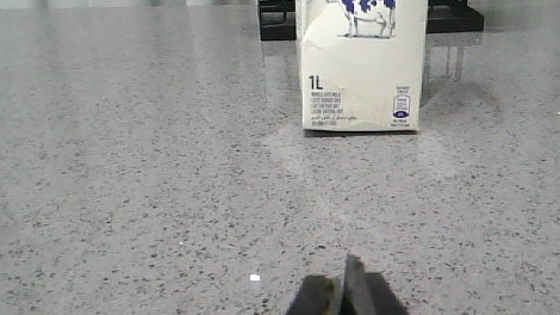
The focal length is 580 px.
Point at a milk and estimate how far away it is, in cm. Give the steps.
Location: (360, 37)
Edges: (296, 25), (425, 25)
Size in the image = 425 - 296 = 129 px
True size ~ 7.4 cm
Distance from the camera = focal length * true size / size in the image = 580 * 7.4 / 129 = 33.3 cm
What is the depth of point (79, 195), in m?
0.301
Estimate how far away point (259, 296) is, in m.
0.227
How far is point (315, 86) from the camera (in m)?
0.345
